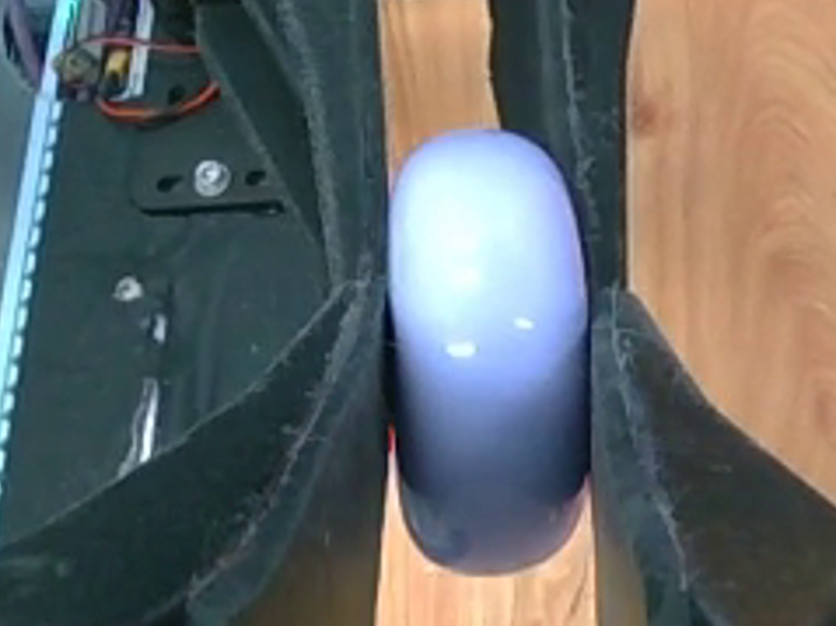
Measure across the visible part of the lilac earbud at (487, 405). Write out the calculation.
Actual size ≈ 4.5 cm
Endpoints: (487, 134), (487, 571)
Apparent size = 571 − 134 = 437 px
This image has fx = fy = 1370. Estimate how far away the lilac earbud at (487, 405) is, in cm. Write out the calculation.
Distance = focal length × actual size / apparent size = 1370 × 4.5 / 437 = 14.1 cm
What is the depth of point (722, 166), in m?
0.50
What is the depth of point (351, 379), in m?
0.12
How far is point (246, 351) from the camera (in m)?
0.49
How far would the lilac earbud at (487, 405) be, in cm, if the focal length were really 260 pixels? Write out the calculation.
Distance = focal length × actual size / apparent size = 260 × 4.5 / 437 = 2.7 cm
